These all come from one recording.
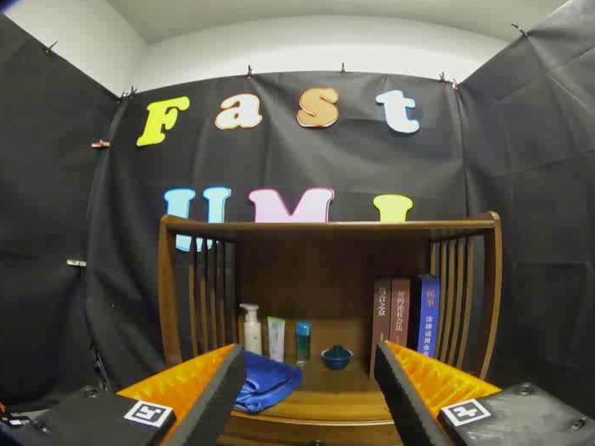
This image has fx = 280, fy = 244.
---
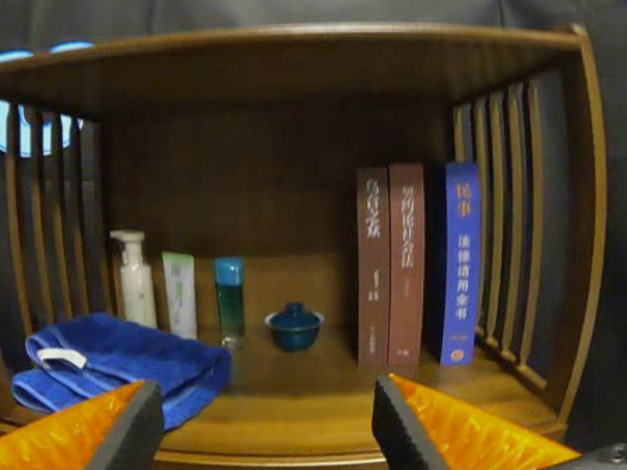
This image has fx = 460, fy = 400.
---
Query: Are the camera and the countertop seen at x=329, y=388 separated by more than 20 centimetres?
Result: yes
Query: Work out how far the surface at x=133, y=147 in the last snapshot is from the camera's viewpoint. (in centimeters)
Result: It's about 65.1 centimetres away.
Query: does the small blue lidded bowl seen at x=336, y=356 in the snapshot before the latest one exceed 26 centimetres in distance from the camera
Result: yes
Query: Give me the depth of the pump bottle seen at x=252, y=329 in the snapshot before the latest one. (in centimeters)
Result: Around 65.0 centimetres.
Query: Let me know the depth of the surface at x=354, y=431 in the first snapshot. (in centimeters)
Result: Maybe 32.9 centimetres.
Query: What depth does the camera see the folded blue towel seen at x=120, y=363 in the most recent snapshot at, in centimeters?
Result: It's 40.2 centimetres away.
